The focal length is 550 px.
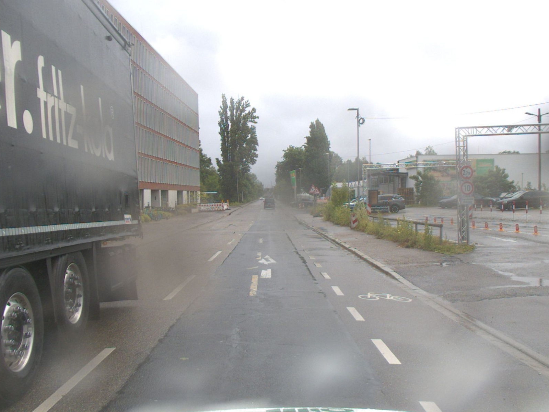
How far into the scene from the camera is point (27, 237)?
417 centimetres

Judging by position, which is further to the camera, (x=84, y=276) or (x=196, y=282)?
(x=196, y=282)

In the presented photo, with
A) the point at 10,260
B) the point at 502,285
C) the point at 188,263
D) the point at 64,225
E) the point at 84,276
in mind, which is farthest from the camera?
the point at 188,263

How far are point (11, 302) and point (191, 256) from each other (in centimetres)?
1096

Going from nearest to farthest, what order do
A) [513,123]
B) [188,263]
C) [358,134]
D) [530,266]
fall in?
[530,266] < [188,263] < [513,123] < [358,134]

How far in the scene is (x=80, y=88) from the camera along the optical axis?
5.73 meters

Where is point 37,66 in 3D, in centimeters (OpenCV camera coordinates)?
(-204, -114, 477)

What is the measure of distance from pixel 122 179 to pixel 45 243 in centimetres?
179

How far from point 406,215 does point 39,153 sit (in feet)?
55.9

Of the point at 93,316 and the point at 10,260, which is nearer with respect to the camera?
the point at 10,260

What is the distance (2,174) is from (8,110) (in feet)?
1.74

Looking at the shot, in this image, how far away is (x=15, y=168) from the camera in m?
4.18

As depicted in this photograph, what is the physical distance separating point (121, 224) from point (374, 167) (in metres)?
29.4

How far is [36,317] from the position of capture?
4.77 m

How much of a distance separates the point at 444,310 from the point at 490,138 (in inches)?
400

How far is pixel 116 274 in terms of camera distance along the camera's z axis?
727 cm

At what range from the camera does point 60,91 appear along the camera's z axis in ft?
17.5

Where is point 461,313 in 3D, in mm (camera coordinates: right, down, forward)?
(2624, 1435, 7743)

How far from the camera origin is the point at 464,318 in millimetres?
7440

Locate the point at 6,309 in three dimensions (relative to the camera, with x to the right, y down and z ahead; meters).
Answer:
(-1.91, 0.71, 3.98)

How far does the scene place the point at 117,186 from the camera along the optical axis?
6668mm

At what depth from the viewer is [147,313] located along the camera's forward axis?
23.7 feet
